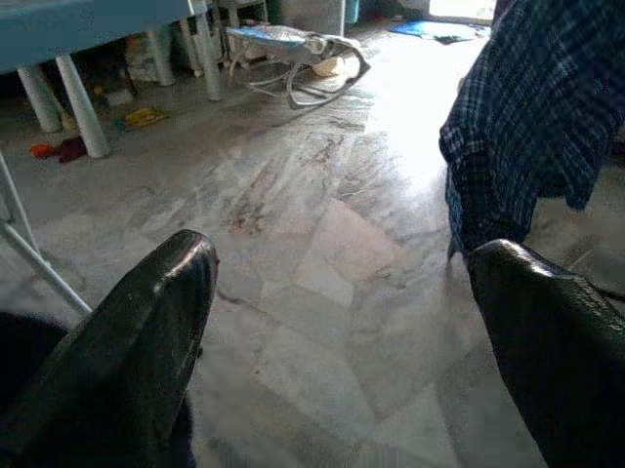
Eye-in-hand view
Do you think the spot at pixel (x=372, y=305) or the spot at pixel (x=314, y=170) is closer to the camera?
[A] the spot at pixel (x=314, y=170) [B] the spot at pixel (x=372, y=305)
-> B
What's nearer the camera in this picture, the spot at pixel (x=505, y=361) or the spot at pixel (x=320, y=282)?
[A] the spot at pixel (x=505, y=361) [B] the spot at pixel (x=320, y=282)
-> A
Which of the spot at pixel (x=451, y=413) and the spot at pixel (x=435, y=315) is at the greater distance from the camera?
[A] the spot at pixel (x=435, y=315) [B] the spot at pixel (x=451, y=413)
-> A
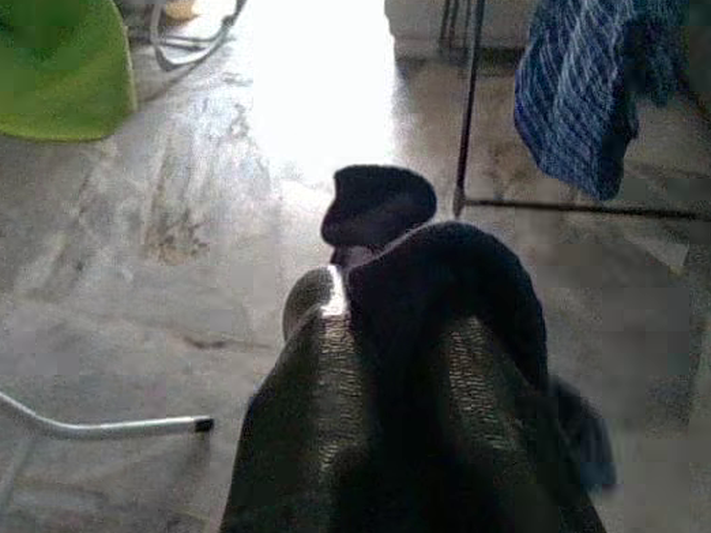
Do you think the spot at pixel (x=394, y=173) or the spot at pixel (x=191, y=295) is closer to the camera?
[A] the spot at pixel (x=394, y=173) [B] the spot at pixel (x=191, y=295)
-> A
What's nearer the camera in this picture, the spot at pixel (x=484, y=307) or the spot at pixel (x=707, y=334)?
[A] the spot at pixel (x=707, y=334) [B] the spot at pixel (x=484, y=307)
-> B
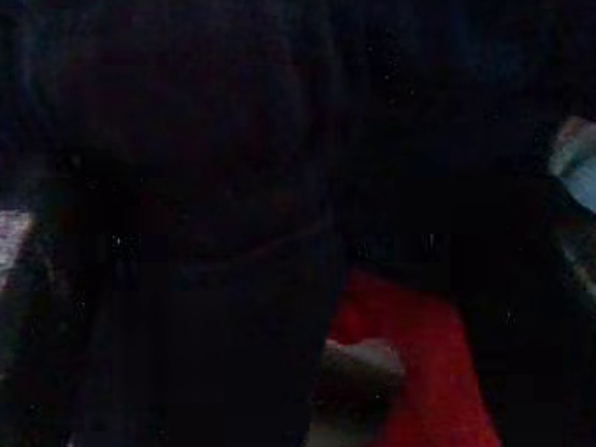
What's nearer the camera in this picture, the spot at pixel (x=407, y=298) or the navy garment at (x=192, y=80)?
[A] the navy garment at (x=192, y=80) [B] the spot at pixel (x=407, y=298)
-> A
